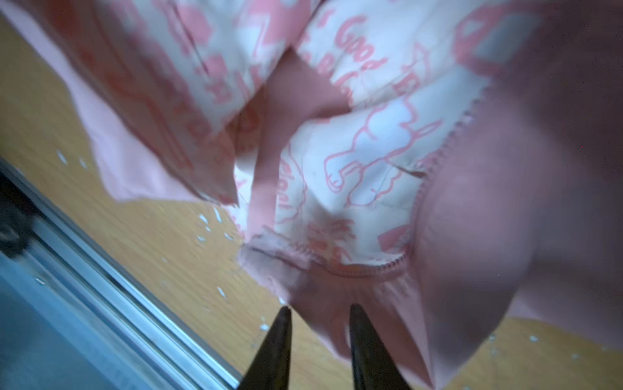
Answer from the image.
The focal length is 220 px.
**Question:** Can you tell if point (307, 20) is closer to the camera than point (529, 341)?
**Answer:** Yes.

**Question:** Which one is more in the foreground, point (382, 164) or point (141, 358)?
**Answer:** Point (382, 164).

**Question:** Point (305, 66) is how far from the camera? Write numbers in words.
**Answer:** Eleven centimetres.

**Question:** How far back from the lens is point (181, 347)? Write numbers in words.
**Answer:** Twenty-one centimetres.

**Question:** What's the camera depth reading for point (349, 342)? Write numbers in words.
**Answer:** Seven centimetres.

